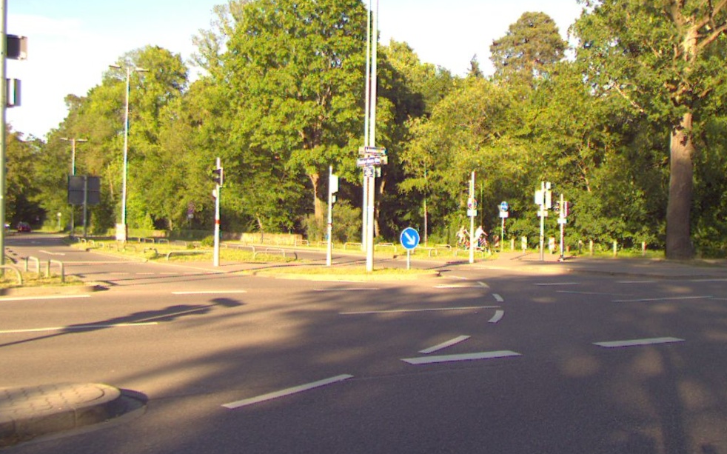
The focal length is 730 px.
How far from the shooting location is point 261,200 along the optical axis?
61033 millimetres

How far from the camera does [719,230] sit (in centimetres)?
4321

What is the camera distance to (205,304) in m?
10.7

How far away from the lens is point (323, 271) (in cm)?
1811

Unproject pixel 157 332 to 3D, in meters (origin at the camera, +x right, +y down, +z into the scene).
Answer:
(-2.34, 1.14, 8.19)

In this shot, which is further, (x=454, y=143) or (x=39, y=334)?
(x=454, y=143)

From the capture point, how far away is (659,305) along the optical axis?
1226 centimetres

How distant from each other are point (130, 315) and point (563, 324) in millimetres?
5611

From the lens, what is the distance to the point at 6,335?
774cm

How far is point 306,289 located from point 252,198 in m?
50.0

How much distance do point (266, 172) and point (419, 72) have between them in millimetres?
21099

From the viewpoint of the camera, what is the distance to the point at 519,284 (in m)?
15.6

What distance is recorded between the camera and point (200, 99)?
67.3 meters

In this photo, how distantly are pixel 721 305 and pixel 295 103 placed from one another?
1637 inches

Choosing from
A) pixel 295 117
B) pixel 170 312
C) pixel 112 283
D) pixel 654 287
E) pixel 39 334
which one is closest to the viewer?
pixel 39 334

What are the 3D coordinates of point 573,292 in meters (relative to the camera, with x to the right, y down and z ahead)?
(3.90, 1.17, 13.82)

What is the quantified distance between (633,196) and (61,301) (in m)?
40.5

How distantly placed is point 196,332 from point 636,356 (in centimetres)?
473

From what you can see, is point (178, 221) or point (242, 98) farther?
point (178, 221)

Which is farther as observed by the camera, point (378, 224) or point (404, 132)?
point (378, 224)

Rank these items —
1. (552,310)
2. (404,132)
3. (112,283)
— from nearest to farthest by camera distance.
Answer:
(552,310)
(112,283)
(404,132)

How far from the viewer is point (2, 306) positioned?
389 inches

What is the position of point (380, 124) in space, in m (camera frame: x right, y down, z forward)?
(1.23, -7.42, 54.96)
